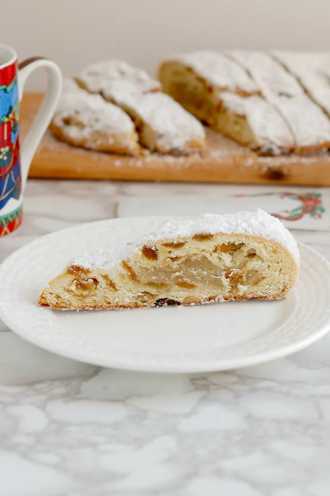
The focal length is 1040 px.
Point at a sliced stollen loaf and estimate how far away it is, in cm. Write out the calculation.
Position in the image: (183, 265)
Opposite edges: (42, 291), (297, 247)
Size in pixels = √((297 − 42)² + (291 − 247)²) = 259 px
Real size ≈ 12.5 cm
Depth = focal length × real size ÷ size in pixels = 1040 × 12.5 ÷ 259 = 50.2 cm
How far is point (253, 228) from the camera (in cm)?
50.1
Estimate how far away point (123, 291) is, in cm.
50.2
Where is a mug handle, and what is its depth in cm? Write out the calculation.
Position in the image: (42, 110)
Opposite edges: (23, 190), (45, 59)
Size in pixels = √((45 − 23)² + (190 − 59)²) = 133 px
Real size ≈ 7.9 cm
Depth = focal length × real size ÷ size in pixels = 1040 × 7.9 ÷ 133 = 61.8 cm
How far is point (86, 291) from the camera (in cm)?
49.8
